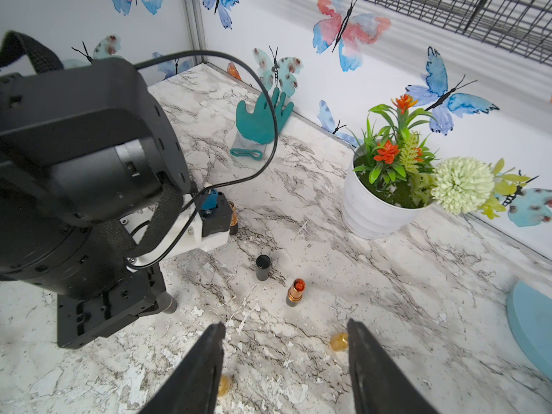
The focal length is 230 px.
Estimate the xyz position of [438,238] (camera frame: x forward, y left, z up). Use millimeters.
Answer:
(412, -292, -53)

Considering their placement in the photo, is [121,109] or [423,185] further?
[423,185]

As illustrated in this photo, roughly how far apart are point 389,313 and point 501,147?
0.32 m

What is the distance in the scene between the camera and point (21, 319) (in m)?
0.29

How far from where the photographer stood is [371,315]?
330mm

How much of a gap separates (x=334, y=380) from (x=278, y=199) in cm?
26.4

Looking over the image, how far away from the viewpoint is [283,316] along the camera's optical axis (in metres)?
0.32

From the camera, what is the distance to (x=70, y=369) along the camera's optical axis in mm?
271

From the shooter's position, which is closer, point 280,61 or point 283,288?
point 283,288

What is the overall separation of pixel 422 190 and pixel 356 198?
0.278 ft

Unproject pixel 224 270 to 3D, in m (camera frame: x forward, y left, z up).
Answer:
(0.348, 0.076, -0.088)

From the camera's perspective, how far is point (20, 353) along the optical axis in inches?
10.87

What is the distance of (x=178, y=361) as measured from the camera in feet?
0.93

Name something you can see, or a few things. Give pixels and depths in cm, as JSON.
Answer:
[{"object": "loose black tube", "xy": [262, 266], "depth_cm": 30.9}, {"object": "uncapped copper lipstick", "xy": [296, 291], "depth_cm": 28.0}]

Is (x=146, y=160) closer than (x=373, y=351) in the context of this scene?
No

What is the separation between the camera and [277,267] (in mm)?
358

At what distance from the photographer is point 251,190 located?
1.424ft

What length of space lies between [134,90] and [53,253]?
0.304 ft
